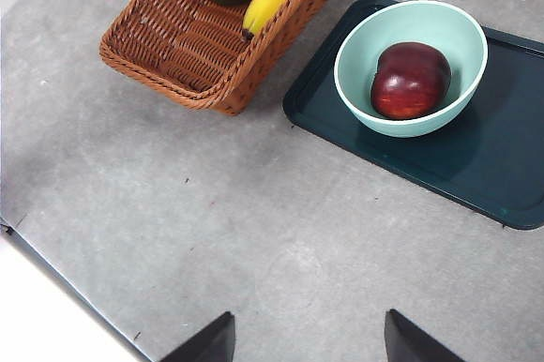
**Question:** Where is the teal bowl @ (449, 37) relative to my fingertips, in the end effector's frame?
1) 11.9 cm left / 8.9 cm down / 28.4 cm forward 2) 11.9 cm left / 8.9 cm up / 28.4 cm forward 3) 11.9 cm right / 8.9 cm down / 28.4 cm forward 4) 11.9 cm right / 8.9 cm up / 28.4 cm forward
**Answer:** 4

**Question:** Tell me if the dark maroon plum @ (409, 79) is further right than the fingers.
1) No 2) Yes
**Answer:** 2

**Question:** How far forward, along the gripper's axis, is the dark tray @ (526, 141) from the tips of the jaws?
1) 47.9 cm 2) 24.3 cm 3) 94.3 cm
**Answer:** 2

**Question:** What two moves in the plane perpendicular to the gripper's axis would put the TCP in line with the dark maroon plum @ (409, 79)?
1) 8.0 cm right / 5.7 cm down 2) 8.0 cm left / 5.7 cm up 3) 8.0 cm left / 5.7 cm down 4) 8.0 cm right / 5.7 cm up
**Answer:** 4

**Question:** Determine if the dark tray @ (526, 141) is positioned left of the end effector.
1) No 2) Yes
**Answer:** 1

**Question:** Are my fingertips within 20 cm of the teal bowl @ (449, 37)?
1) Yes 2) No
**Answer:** 2

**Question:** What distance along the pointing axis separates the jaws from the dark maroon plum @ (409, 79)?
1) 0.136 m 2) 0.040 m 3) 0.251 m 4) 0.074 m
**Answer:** 3

